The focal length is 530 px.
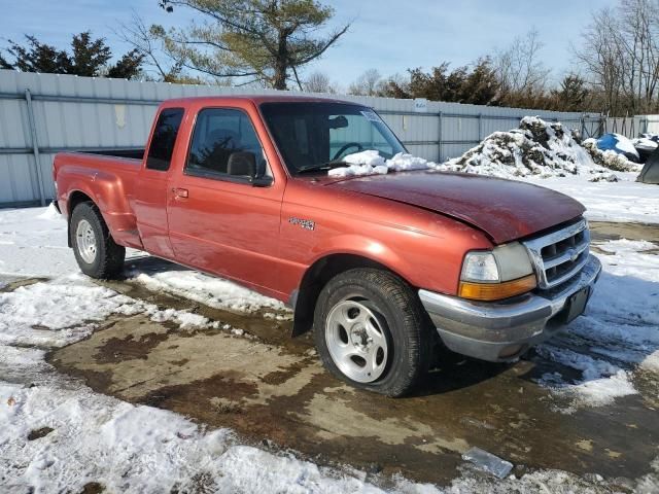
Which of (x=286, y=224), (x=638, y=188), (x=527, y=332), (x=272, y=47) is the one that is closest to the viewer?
(x=527, y=332)

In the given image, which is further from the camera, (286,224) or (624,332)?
(624,332)

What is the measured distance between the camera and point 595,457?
279cm

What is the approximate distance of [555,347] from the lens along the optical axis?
4125 mm

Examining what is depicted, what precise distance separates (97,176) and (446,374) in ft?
13.1

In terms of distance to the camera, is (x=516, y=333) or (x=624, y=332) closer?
(x=516, y=333)

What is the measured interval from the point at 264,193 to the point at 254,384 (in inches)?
51.8

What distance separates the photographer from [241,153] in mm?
3738

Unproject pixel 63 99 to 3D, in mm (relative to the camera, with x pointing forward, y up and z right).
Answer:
(11180, 3125, -5629)

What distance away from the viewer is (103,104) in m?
11.8

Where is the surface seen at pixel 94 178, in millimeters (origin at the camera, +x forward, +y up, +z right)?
(5480, 710, -2439)

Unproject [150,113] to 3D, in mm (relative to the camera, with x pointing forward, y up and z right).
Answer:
(12695, 3202, -4290)

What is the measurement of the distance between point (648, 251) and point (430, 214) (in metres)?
5.28

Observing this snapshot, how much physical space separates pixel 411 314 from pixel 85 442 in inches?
75.7

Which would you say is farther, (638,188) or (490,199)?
(638,188)

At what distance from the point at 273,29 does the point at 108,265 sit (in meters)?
22.6

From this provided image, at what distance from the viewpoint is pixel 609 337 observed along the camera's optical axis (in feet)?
14.0

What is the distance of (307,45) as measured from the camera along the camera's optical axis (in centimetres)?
2641

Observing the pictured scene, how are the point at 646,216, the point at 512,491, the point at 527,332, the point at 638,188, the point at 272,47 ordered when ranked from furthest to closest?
the point at 272,47 > the point at 638,188 > the point at 646,216 > the point at 527,332 > the point at 512,491

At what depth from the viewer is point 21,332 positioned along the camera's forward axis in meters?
4.36

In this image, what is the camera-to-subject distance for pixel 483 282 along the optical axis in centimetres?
287

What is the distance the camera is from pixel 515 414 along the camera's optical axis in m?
3.22

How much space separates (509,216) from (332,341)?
4.52 ft
